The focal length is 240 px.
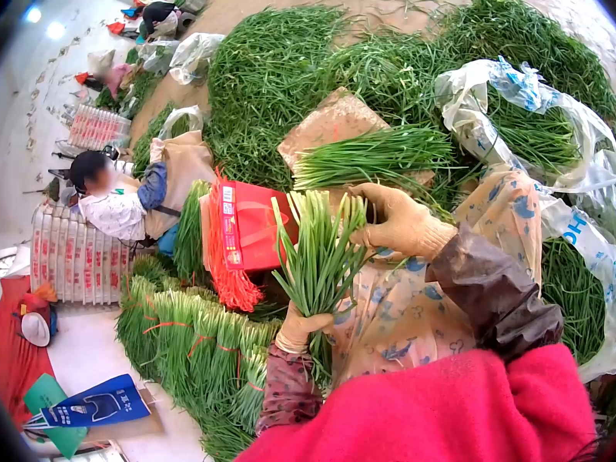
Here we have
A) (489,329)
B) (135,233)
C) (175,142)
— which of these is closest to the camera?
(489,329)

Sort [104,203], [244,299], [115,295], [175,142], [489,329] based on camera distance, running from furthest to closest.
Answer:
[115,295] → [175,142] → [104,203] → [244,299] → [489,329]

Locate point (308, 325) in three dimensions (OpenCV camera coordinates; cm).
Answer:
(0.0, 15.0, 35.4)

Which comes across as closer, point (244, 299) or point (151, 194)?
point (244, 299)

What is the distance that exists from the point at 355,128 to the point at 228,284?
1.984 feet

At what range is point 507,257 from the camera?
221 mm

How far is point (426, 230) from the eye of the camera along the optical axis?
0.25m

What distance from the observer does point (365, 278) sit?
52.7 cm

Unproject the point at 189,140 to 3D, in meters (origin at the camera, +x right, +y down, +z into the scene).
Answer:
(-0.711, -0.537, 1.211)

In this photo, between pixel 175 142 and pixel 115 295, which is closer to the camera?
pixel 175 142

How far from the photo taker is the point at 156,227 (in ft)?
3.43

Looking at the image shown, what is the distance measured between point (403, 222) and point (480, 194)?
0.31m

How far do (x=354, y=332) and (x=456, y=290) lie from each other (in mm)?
256

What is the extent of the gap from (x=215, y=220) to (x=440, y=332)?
68.1 cm

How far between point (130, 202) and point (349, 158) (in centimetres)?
97.0

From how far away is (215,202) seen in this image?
729 mm

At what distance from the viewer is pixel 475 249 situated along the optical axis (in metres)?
0.22

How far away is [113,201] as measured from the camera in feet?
2.64

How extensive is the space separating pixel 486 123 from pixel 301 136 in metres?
0.59

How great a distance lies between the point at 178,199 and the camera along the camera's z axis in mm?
1079

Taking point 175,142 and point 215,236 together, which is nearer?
point 215,236

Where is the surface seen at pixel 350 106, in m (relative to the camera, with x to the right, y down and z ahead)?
(0.129, -0.393, 0.660)

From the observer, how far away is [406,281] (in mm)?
463
